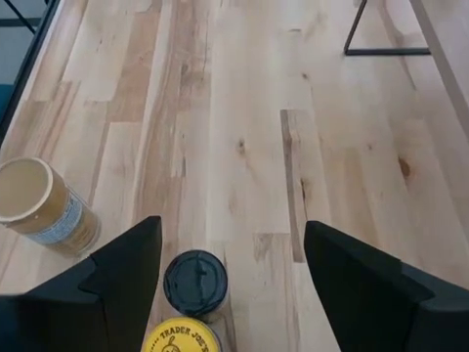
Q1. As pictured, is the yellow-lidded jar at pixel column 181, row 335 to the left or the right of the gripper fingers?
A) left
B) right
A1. A

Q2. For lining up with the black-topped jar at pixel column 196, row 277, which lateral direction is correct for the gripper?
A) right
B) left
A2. B

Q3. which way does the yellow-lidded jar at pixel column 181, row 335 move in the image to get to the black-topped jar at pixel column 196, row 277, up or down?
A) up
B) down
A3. A

